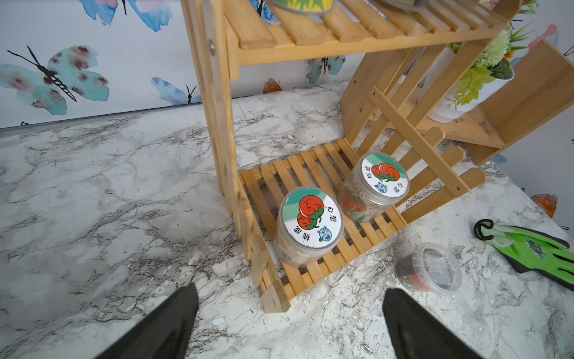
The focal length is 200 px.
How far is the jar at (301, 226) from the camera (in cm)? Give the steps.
True size ≈ 8.1 cm
Edge pixels: (276, 222), (342, 233)
Apparent size = sqrt((342 - 276)^2 + (233 - 222)^2) = 67 px
Depth = focal length * true size / apparent size = 200 * 8.1 / 67 = 24.2 cm
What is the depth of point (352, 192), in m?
0.322
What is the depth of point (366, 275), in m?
0.336
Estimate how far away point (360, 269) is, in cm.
33.9
